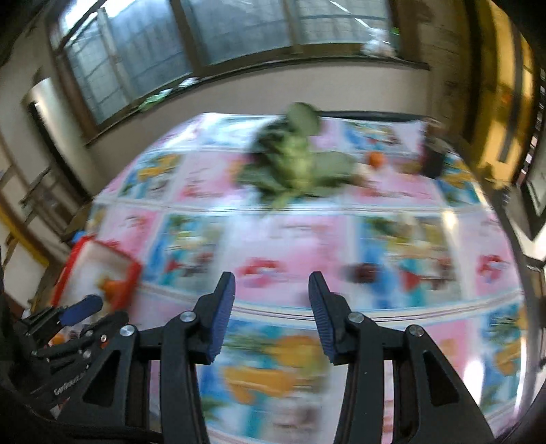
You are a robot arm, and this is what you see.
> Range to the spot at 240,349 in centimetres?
16.8 cm
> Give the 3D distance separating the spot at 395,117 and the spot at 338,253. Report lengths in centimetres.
40.0 cm
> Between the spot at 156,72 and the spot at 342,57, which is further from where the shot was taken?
The spot at 156,72
